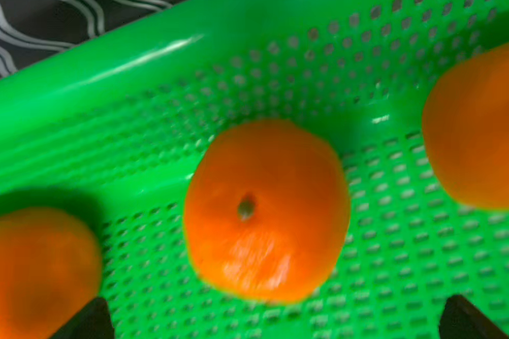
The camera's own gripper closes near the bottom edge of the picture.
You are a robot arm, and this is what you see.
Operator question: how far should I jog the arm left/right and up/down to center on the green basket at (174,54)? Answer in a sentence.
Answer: It needs 3.6 centimeters left and 5.6 centimeters up.
